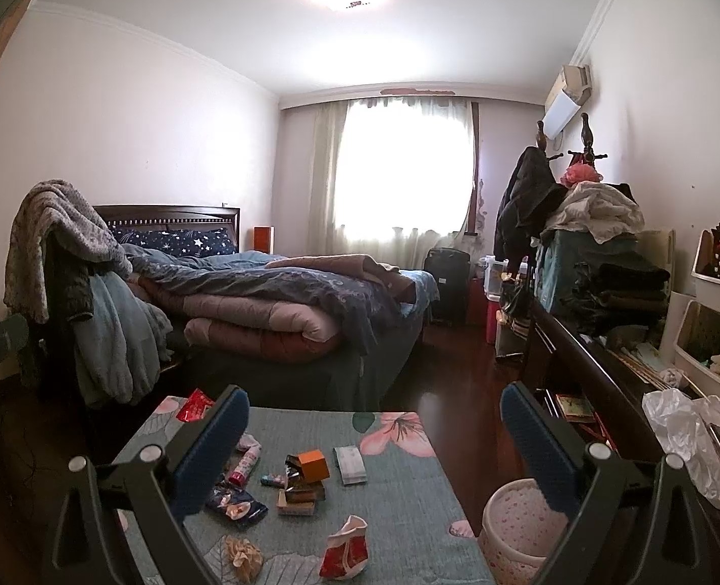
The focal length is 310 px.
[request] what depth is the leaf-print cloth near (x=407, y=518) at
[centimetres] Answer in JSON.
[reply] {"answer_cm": 34.4}
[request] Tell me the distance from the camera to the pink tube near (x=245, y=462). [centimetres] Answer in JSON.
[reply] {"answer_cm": 41.3}
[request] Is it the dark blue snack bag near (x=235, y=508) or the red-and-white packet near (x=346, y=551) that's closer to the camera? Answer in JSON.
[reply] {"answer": "red-and-white packet"}
